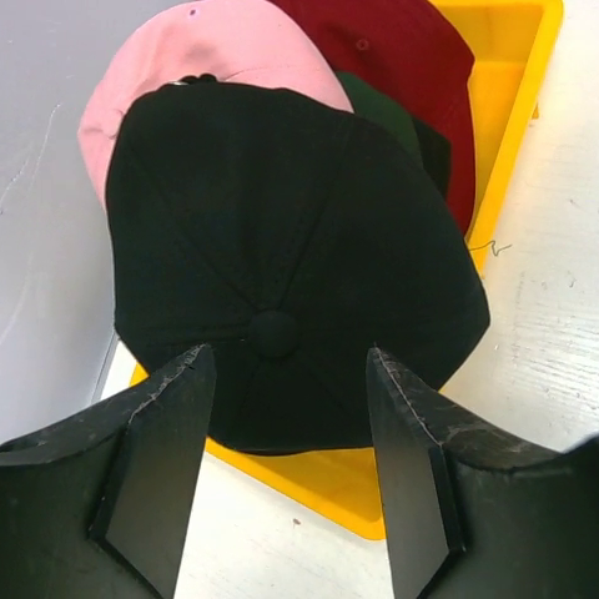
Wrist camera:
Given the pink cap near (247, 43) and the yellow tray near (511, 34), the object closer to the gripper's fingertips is the pink cap.
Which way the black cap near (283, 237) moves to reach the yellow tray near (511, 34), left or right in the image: right.
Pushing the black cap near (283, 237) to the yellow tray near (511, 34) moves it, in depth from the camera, farther
